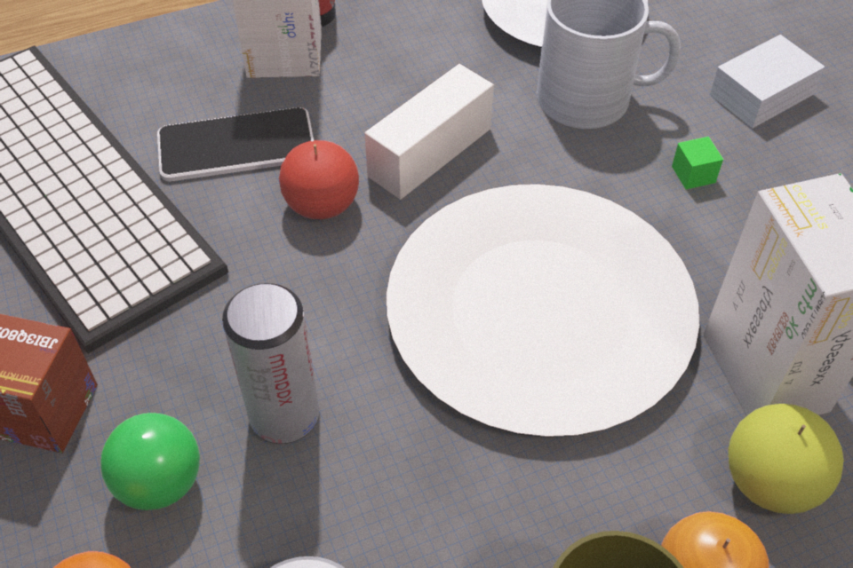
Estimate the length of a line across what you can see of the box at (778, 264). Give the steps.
Actual span ≈ 15.7 cm
Opposite edges: (778, 187), (778, 403)
Span in pixels = 403 - 187 = 216 px
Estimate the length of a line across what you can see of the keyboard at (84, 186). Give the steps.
Actual span ≈ 13.1 cm
Opposite edges: (8, 242), (129, 155)
Span in pixels = √((129 - 8)² + (242 - 155)²) = 149 px
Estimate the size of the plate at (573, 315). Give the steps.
Actual span ≈ 24.7 cm
Opposite edges: (389, 279), (696, 340)
Span in pixels = √((696 - 389)² + (340 - 279)²) = 313 px
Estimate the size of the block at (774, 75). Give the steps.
Actual span ≈ 9.3 cm
Opposite edges: (723, 104), (810, 56)
Span in pixels = √((810 - 723)² + (104 - 56)²) = 99 px
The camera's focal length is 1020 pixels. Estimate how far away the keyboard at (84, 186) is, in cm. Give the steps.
Distance = focal length × actual span / span in pixels = 1020 × 13.1 / 149 = 89.7 cm
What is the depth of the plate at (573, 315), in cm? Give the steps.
Distance = focal length × actual span / span in pixels = 1020 × 24.7 / 313 = 80.5 cm
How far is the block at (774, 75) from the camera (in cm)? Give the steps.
Distance = focal length × actual span / span in pixels = 1020 × 9.3 / 99 = 95.8 cm
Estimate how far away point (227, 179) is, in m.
0.919
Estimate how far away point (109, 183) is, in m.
0.893
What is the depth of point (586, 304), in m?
0.829
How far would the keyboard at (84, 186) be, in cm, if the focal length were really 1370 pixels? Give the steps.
Distance = focal length × actual span / span in pixels = 1370 × 13.1 / 149 = 120.4 cm
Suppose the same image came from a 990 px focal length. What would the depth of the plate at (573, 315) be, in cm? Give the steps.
Distance = focal length × actual span / span in pixels = 990 × 24.7 / 313 = 78.1 cm
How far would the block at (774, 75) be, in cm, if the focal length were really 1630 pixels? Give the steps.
Distance = focal length × actual span / span in pixels = 1630 × 9.3 / 99 = 153.1 cm
